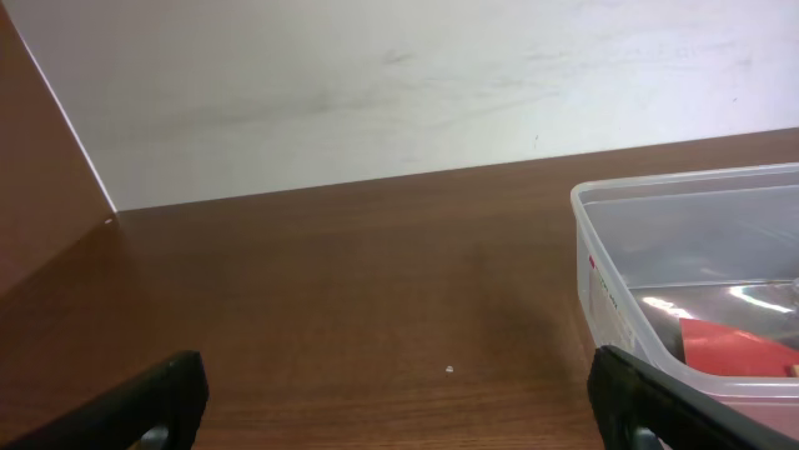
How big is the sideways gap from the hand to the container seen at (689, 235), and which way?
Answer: right: 0.224 m
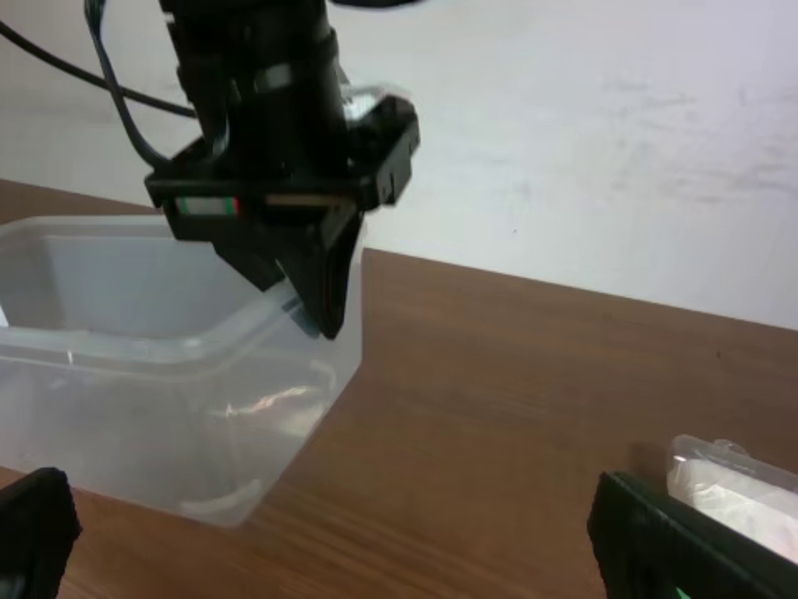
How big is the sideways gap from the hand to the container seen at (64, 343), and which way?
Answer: left: 0.110 m
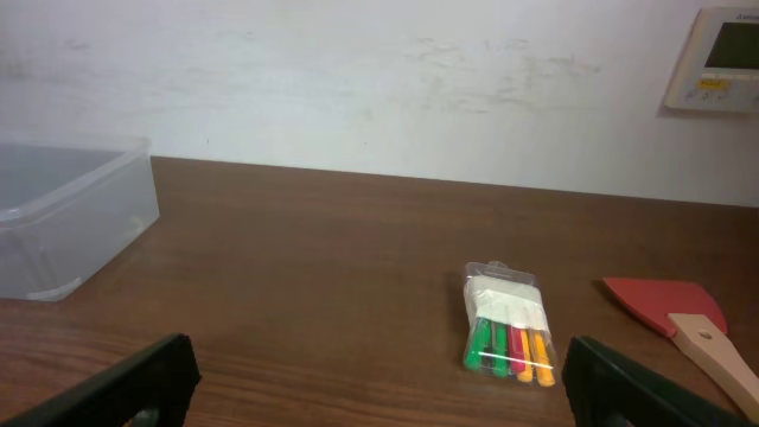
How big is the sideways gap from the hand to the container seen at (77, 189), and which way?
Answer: left: 0.264 m
